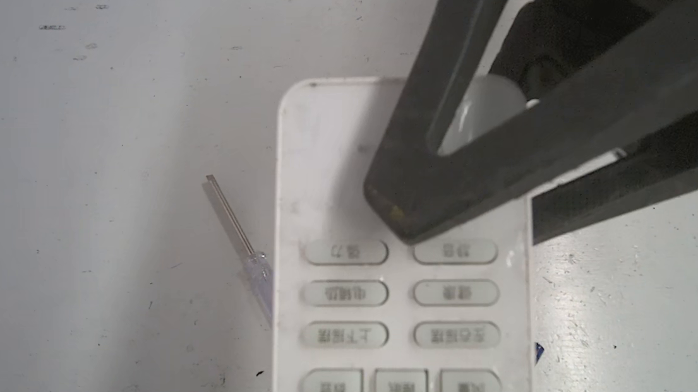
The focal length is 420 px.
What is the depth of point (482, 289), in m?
0.087
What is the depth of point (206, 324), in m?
0.278
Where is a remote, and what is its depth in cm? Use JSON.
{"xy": [397, 337], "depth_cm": 8.6}
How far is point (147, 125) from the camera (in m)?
0.323
